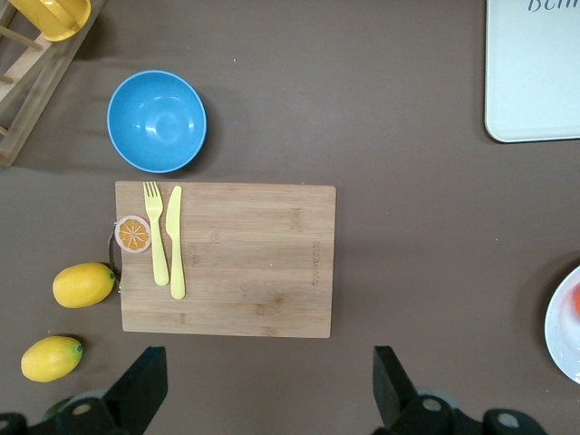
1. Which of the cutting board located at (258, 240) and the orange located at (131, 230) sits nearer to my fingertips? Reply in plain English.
That would be the cutting board.
